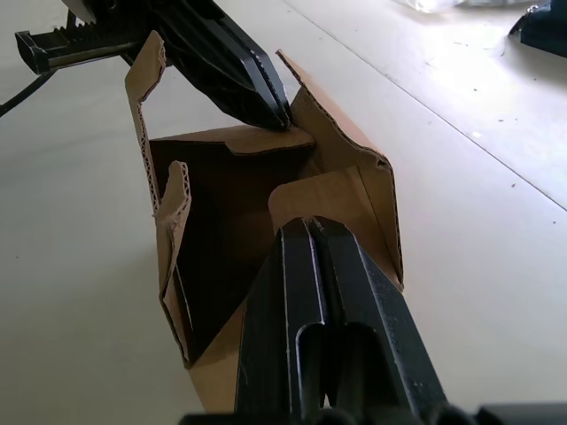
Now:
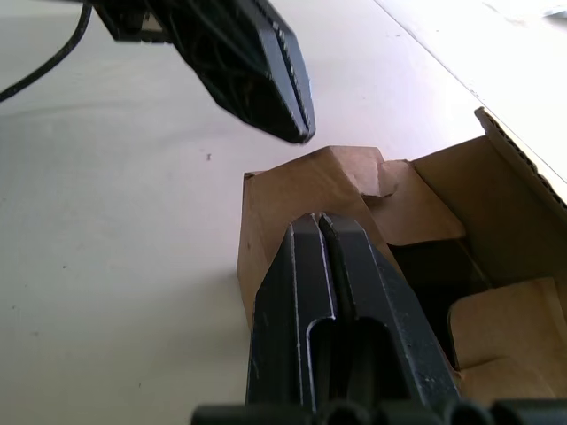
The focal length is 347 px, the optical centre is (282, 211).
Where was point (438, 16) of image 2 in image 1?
[357, 18]
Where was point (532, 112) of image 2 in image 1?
[439, 84]
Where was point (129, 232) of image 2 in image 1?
[74, 222]
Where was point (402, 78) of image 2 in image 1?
[322, 72]
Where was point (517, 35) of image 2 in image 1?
[430, 24]
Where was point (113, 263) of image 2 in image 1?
[60, 247]
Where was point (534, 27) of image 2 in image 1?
[445, 16]
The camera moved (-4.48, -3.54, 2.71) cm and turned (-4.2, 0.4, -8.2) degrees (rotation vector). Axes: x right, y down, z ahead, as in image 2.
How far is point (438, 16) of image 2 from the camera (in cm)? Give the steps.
Match in image 1: (357, 18)
Lens distortion: small
With the camera's turn undone = (357, 18) rotated by (4.2, -0.4, 8.2) degrees = (387, -3)
Parallax in x = 387 - 438 = -51 px
Pixels from centre = 387 - 282 = 105 px
Depth = (focal length * move right - pixels from centre * move ahead) / parallax = (347 * (-4.48) - 105 * 2.71) / (-51) = (-1554.56 - 284.55) / (-51) = -1839.11 / (-51) = 36.1 cm
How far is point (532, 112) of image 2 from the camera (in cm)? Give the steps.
Match in image 1: (439, 84)
Lens distortion: too large to triangulate
Estimated depth ≈ 27.1 cm
